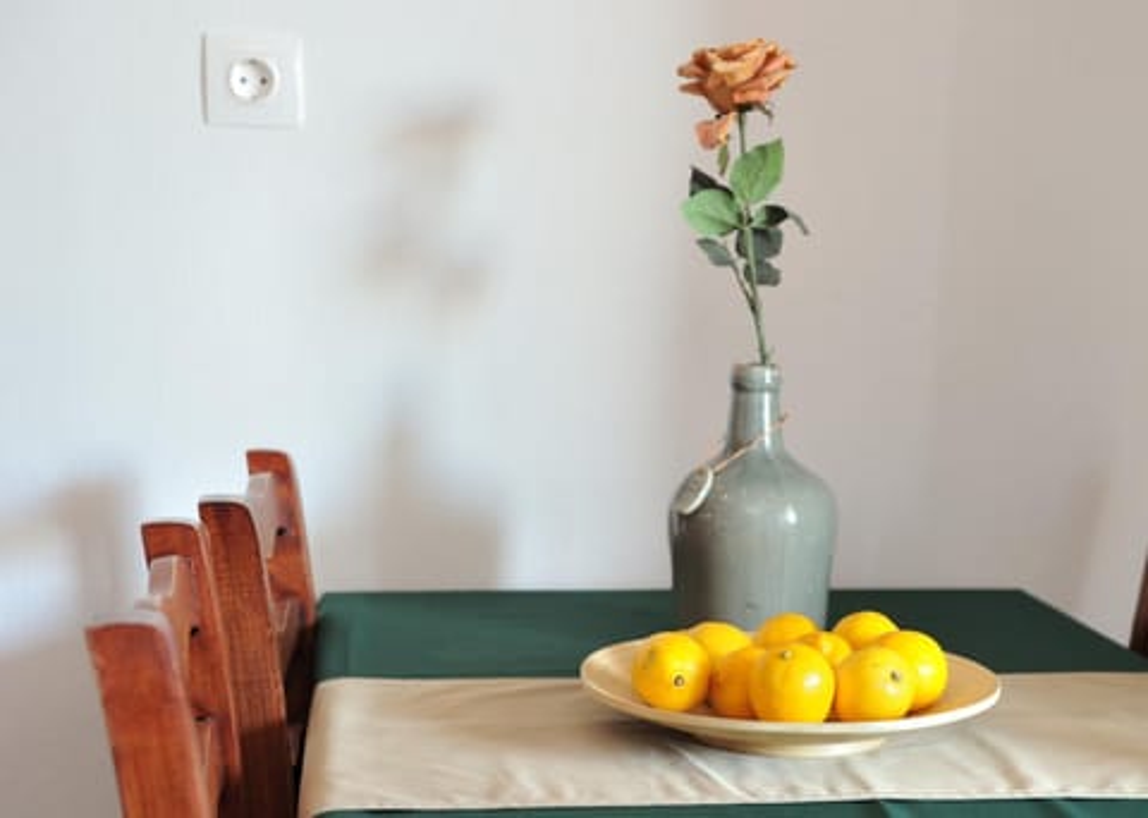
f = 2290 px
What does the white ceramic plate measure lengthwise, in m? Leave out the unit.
0.29
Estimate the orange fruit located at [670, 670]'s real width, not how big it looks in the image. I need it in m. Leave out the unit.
0.06
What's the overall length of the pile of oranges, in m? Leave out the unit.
0.23
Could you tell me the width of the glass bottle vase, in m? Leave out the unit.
0.14
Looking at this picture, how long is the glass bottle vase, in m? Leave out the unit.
0.22
